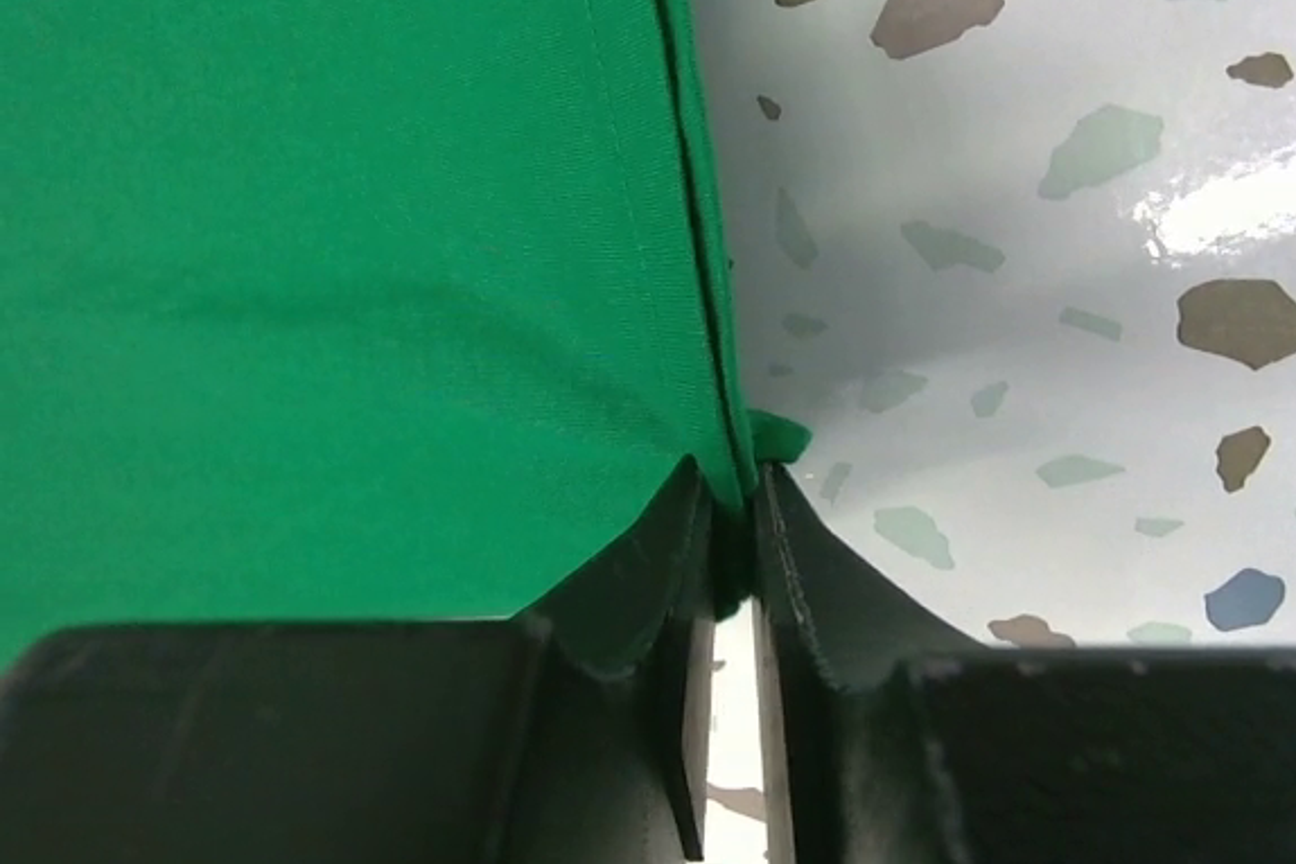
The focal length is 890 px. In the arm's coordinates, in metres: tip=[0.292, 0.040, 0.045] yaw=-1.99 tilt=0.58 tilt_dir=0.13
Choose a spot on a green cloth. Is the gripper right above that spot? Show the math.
Green cloth: pixel (369, 314)
Where the gripper would land: (792, 392)
Error right in the image: about -0.096 m
Error up in the image: about 0.009 m
Image right, in the arm's axes = (cos(yaw), sin(yaw)) = (cos(-1.99), sin(-1.99)) = (-0.407, -0.913)
Image up, in the arm's axes = (-sin(yaw), cos(yaw)) = (0.913, -0.407)
Move = error right * image right + error up * image up = -0.096 * (-0.407, -0.913) + 0.009 * (0.913, -0.407) = (0.047, 0.084) m
Target = tip + move = (0.292, 0.040) + (0.047, 0.084) = (0.339, 0.124) m
Distance to move = sqrt(0.047^2 + 0.084^2) = 0.096 m
Lined up (within 0.02 m)? 0.096 >= 0.02, so no
